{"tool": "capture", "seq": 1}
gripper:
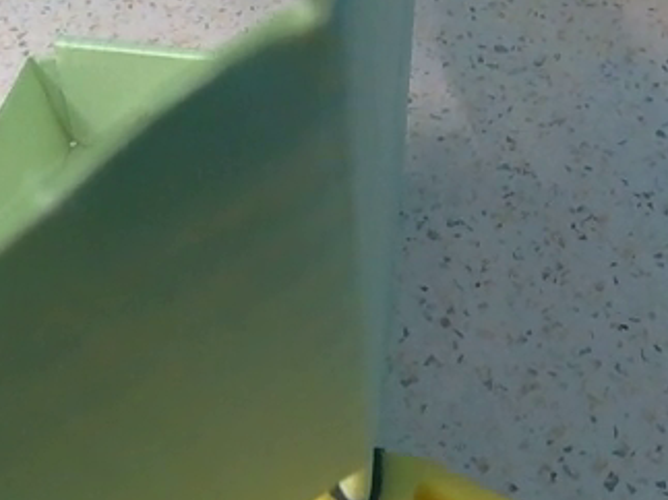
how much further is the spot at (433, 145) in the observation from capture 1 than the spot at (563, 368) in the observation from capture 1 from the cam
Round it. 4 cm more distance.
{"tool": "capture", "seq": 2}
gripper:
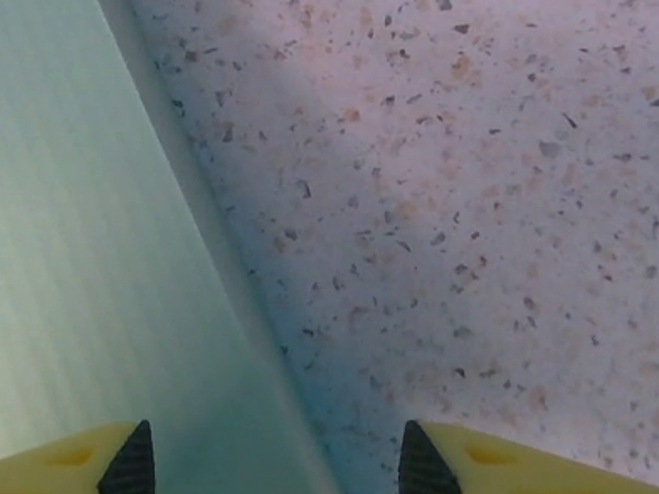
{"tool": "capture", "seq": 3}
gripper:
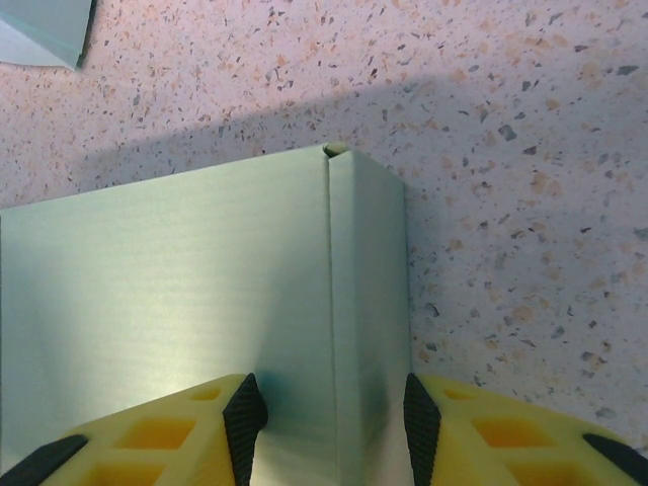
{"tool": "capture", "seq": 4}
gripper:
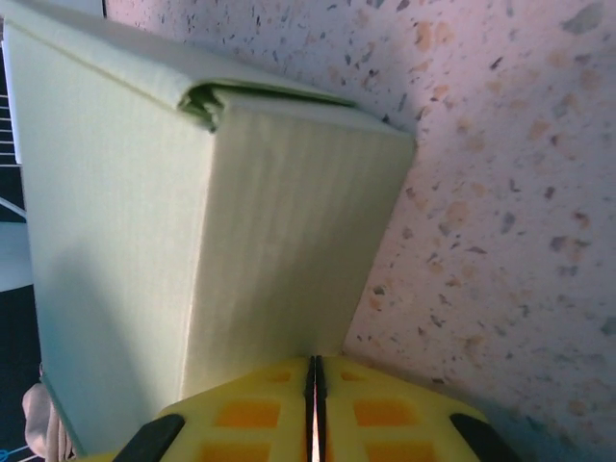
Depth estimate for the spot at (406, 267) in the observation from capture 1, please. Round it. Roughly 24 cm.
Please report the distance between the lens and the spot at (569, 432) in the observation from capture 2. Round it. About 14 cm.
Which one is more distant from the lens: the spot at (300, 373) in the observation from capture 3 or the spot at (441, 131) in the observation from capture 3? The spot at (441, 131) in the observation from capture 3 sits farther back.
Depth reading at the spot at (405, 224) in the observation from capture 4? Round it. Looks like 8 cm.
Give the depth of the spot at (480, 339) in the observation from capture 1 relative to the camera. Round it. 22 cm or so.
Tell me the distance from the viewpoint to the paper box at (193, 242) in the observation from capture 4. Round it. Roughly 6 cm from the viewpoint.
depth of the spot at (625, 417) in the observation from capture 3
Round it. That's 9 cm.
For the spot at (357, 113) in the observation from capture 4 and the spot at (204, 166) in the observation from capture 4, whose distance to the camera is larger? Farther: the spot at (357, 113) in the observation from capture 4
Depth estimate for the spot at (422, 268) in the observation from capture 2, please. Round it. Maybe 15 cm.
